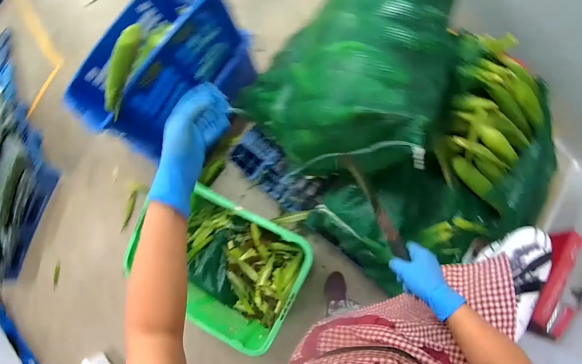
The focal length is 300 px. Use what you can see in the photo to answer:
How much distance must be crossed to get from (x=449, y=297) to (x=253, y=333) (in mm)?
901

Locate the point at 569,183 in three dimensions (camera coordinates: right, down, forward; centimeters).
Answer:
(148.2, -3.5, 111.0)

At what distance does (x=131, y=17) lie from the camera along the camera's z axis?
1063 millimetres

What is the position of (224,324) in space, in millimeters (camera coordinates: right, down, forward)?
(-263, 533, 1044)

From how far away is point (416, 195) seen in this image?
89.5cm

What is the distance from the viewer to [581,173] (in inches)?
48.98

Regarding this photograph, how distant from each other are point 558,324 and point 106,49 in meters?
2.050

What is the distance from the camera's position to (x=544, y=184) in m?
0.808

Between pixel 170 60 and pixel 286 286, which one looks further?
pixel 286 286

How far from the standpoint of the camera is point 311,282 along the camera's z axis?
130.6cm

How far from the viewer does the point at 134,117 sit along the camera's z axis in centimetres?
91.4

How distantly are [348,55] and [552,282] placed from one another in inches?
37.93

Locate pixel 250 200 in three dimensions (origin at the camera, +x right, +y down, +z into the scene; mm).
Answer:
(-196, 86, 1450)

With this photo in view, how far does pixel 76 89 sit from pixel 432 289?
140.9cm

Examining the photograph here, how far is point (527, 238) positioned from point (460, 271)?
0.492ft

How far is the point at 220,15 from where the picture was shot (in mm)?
1010

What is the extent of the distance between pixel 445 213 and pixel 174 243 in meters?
0.825

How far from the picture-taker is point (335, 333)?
0.537m

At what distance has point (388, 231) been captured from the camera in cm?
48.3

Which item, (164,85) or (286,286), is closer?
(164,85)
